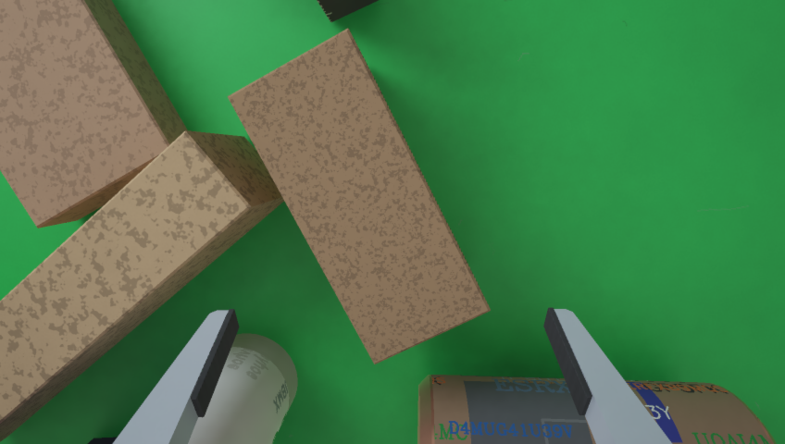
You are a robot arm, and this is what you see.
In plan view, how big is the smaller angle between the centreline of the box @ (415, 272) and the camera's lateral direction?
63°.
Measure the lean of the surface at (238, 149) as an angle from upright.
0°.
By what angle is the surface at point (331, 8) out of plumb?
0°.
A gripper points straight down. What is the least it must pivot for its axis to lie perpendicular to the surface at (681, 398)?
84°.
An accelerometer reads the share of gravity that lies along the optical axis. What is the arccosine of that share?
9°.
